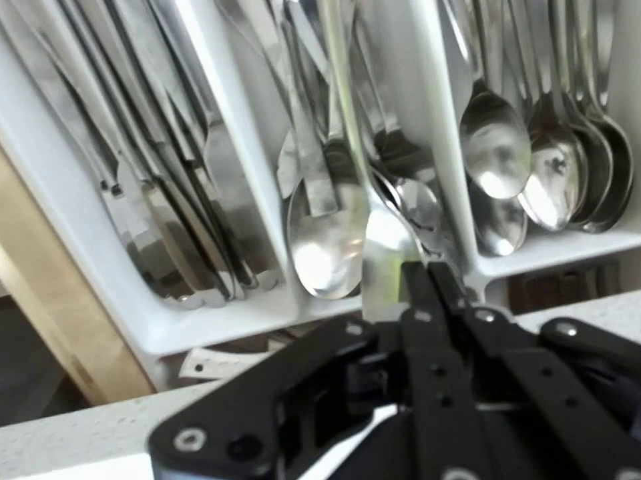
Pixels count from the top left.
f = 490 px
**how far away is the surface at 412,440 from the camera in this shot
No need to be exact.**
0.08 m.

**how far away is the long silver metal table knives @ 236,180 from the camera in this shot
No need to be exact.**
0.32 m.

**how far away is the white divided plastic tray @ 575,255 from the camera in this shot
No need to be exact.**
0.32 m.

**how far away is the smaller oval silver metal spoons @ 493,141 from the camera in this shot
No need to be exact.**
0.30 m.

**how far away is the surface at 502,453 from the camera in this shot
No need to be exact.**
0.08 m.

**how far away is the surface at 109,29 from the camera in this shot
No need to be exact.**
0.28 m.

